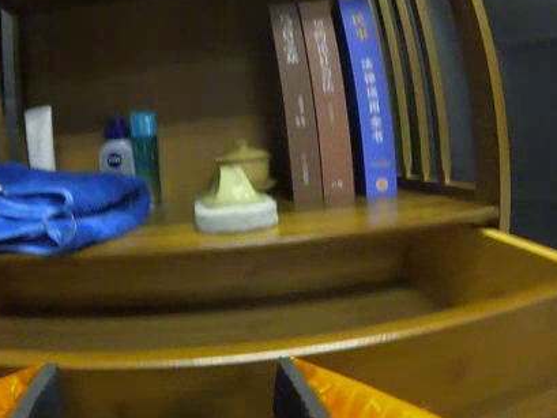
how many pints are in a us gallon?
there are 8 pints in a us gallon.

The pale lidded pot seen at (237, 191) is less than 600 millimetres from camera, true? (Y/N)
Y

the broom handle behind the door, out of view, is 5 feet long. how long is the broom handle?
you said the broom handle is 5 feet long.

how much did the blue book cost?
can't tell from the photo

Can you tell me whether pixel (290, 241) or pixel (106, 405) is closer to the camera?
pixel (106, 405)

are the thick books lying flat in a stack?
no, they're standing upright

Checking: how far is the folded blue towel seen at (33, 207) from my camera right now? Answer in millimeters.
about 330 millimetres

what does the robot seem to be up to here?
it looks like it's getting ready to handle something on the wooden shelf, maybe to pick up or tidy items, but the exact task isn't clear.

